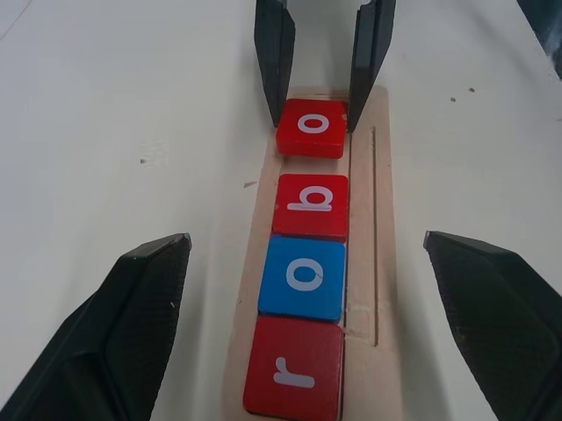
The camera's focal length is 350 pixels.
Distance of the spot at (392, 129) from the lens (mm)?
Maybe 165 mm.
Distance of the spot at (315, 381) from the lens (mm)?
Maybe 99 mm.
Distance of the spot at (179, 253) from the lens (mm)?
Maybe 101 mm.
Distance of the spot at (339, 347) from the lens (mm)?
Maybe 104 mm.
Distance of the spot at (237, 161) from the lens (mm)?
Maybe 168 mm.
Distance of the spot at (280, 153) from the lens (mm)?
Maybe 151 mm.
